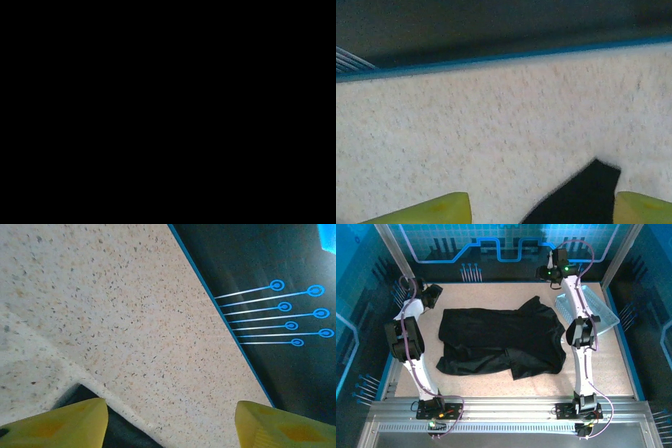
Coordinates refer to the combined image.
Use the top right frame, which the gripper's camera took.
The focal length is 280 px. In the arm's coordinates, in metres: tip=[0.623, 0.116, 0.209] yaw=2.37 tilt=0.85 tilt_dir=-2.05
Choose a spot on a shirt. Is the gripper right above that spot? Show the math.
Shirt: at (576, 221)
Spot straight below the gripper: (605, 202)
Gap right in the image ≈ -0.027 m
Gap up in the image ≈ -0.017 m
Image right, in the arm's axes = (cos(yaw), sin(yaw)) = (cos(2.37), sin(2.37)) = (-0.717, 0.697)
Image up, in the arm's axes = (-sin(yaw), cos(yaw)) = (-0.697, -0.717)
Move = gap right × image right + gap up × image up = -0.027 × (-0.717, 0.697) + (-0.017) × (-0.697, -0.717) = (0.031, -0.007) m
New position = tip + move = (0.623, 0.116) + (0.031, -0.007) = (0.654, 0.109) m
Distance to move = √(0.031² + (-0.007)²) = 0.032 m
Lined up (within 0.02 m)? 0.032 ≥ 0.02, so no
